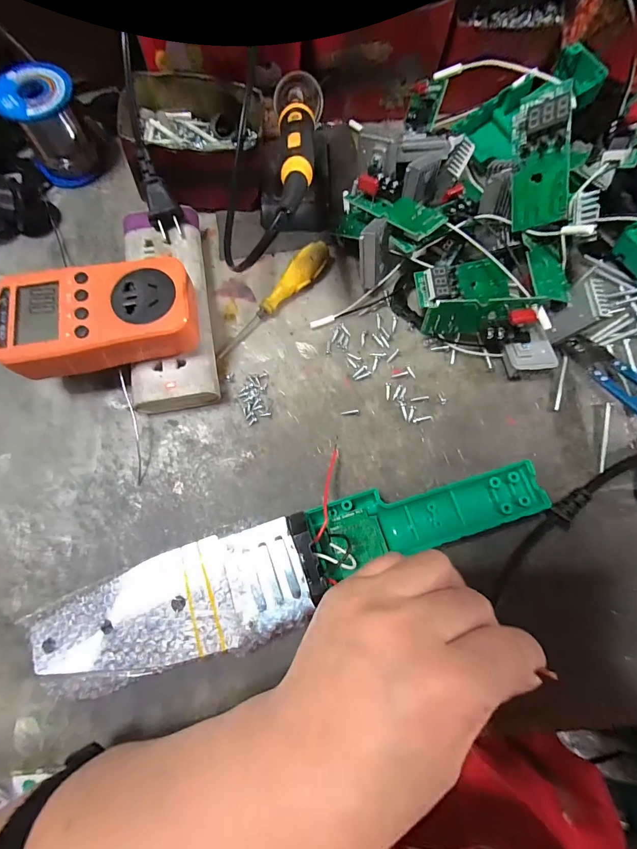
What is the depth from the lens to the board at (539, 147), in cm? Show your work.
Opposite edges: (544, 85), (536, 230)
Real size parallel to the image plane ≈ 9.9 cm
Size in the image = √((544 − 536)² + (230 − 85)²) = 145 px
Focal length ≈ 360 px
Distance from the camera = focal length × real size / size in the image = 360 × 9.9 / 145 = 24.6 cm
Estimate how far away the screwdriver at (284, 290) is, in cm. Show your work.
Opposite edges: (314, 241), (220, 362)
Real size parallel to the image plane ≈ 12.8 cm
Size in the image = √((314 − 220)² + (362 − 241)²) = 153 px
Distance from the camera = focal length × real size / size in the image = 360 × 12.8 / 153 = 30.1 cm
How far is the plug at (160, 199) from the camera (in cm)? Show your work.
Opposite edges: (137, 155), (181, 230)
Real size parallel to the image plane ≈ 6.9 cm
Size in the image = √((181 − 137)² + (230 − 155)²) = 87 px
Distance from the camera = focal length × real size / size in the image = 360 × 6.9 / 87 = 28.6 cm
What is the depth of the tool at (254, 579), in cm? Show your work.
Opposite edges: (32, 653), (550, 498)
Real size parallel to the image plane ≈ 33.3 cm
Size in the image = √((550 − 32)² + (653 − 498)²) = 541 px
Distance from the camera = focal length × real size / size in the image = 360 × 33.3 / 541 = 22.2 cm
